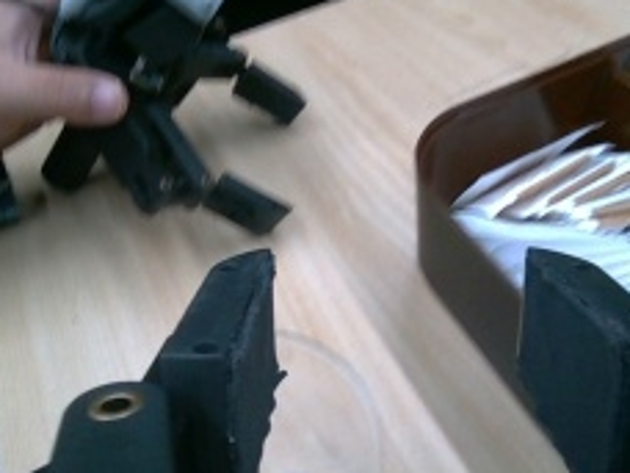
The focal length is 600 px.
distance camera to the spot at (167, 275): 307 millimetres.
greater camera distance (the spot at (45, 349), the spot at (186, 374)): The spot at (45, 349).
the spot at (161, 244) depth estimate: 323 millimetres.
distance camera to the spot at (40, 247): 334 millimetres.
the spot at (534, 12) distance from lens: 423 millimetres.
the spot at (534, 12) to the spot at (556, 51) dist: 50 millimetres.
